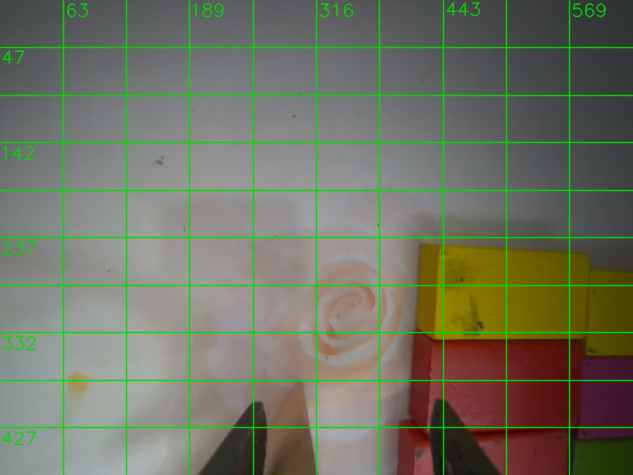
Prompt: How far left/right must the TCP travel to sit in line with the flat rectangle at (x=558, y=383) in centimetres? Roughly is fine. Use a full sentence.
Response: The TCP must translate sideways to align with the flat rectangle at (x=558, y=383), by 8 cm to the right.

